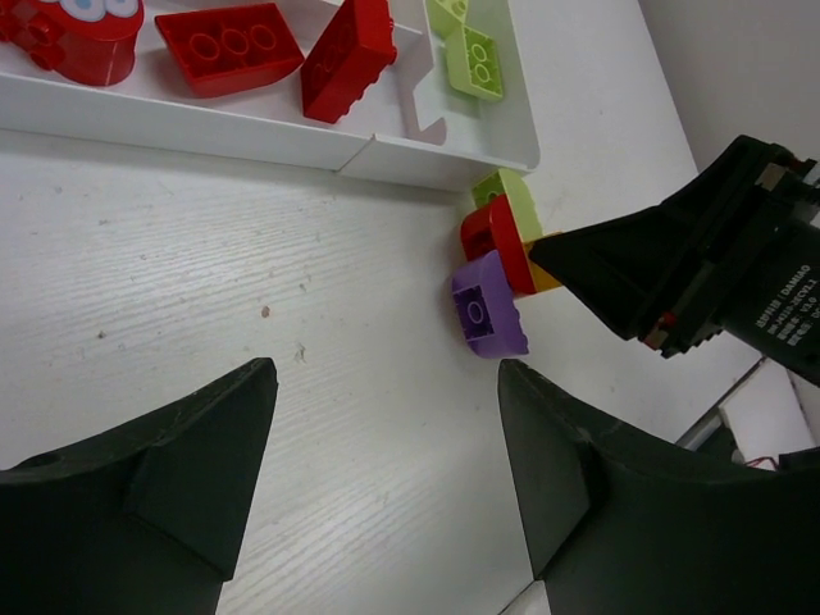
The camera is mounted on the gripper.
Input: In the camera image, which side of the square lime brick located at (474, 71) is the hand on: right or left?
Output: left
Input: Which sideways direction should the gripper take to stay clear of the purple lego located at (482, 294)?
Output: left
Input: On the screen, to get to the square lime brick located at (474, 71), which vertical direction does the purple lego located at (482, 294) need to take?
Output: up
